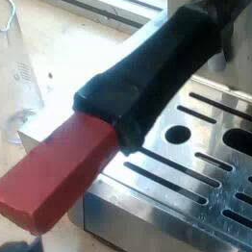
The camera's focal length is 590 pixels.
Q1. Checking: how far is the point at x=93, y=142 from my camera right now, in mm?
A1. Around 223 millimetres.

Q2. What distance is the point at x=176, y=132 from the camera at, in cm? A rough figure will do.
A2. The point at x=176, y=132 sits about 42 centimetres away.

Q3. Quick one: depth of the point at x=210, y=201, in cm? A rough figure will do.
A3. The point at x=210, y=201 sits about 36 centimetres away.

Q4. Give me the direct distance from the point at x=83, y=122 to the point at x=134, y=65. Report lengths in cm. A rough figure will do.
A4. It comes to 4 centimetres.

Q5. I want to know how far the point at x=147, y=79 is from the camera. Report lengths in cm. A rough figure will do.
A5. Maybe 25 centimetres.

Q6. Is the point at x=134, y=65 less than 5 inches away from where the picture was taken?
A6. no

